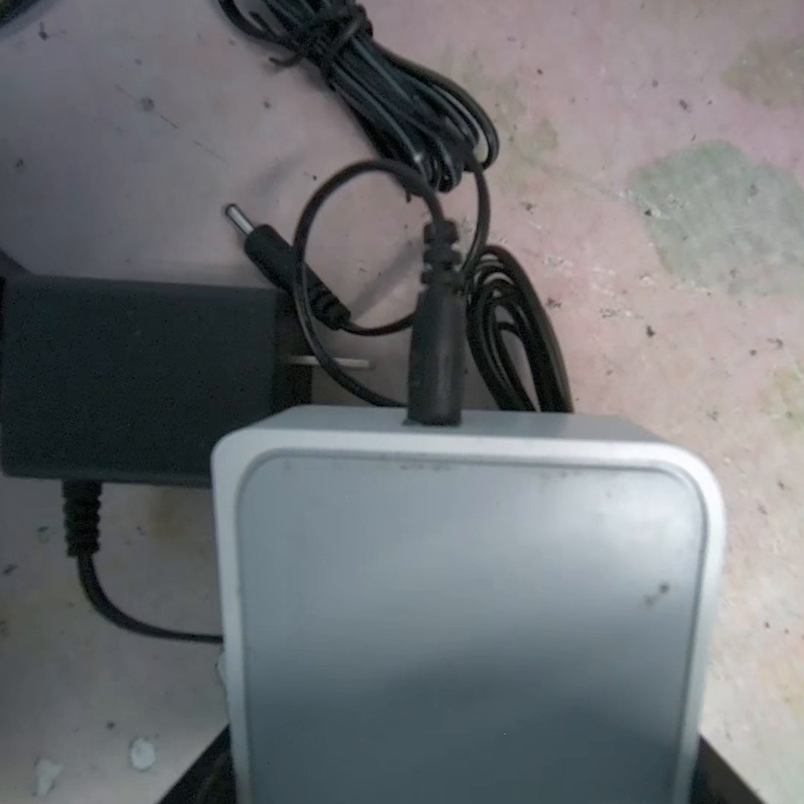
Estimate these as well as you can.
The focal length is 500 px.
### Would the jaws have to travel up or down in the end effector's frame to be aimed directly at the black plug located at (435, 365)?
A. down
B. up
B

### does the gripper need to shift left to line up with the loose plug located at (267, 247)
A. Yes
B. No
A

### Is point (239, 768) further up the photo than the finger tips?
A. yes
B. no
B

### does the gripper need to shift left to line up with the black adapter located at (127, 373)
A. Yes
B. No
A

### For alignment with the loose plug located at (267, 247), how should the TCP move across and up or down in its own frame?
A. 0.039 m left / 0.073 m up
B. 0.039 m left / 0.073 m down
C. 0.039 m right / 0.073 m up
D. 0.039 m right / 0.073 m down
A

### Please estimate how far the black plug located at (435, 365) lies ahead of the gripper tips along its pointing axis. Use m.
0.005 m

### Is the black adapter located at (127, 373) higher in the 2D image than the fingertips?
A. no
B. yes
B

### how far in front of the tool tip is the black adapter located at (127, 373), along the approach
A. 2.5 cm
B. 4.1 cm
A

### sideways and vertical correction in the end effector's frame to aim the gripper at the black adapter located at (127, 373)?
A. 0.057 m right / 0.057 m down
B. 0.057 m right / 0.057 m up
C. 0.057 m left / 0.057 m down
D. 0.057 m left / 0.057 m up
D

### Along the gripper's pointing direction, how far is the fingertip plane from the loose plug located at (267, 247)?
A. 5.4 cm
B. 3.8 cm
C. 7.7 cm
A

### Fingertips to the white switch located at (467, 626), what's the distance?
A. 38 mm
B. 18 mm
A

